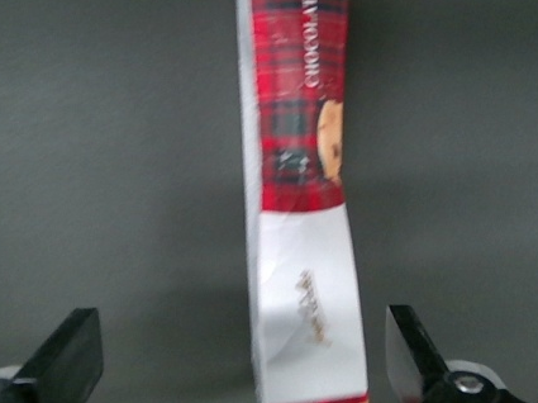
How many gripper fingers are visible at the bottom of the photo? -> Two gripper fingers are visible.
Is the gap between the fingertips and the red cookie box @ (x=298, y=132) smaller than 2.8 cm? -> no
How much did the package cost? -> I can't tell the package's price from the photo.
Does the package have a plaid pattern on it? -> Yes, it does.
